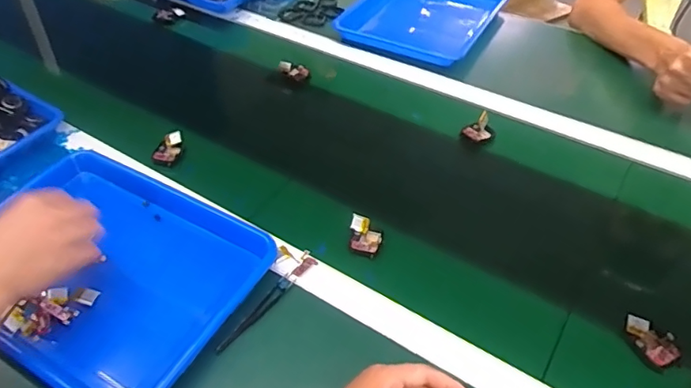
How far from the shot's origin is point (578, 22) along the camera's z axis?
968 mm

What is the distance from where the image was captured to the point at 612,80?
93.5cm

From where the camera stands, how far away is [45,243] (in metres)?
0.448

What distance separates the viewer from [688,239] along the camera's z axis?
3.538 ft

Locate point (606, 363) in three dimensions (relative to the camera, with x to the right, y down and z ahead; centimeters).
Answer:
(26.2, 17.2, 53.9)

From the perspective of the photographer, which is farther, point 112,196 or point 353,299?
point 112,196

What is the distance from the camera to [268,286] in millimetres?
549

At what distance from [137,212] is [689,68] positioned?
770mm

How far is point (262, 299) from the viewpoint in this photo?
538mm

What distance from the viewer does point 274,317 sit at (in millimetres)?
555

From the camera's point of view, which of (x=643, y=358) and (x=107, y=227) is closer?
(x=643, y=358)

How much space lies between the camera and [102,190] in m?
0.646

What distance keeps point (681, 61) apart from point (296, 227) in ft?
1.949

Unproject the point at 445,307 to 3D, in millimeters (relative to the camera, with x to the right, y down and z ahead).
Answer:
(117, 135, 621)

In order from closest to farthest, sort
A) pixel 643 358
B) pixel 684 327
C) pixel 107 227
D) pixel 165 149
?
pixel 643 358 → pixel 107 227 → pixel 165 149 → pixel 684 327

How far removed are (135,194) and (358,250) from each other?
0.285 meters

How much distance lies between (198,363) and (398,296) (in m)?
0.249

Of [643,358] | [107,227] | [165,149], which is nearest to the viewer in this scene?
[643,358]

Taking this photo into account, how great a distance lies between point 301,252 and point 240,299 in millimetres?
107

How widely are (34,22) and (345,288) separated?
1314mm

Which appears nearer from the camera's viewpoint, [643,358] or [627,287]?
[643,358]

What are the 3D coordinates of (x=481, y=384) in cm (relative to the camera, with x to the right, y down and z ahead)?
(12.9, 18.2, 49.9)

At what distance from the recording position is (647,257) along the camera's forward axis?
110.8cm
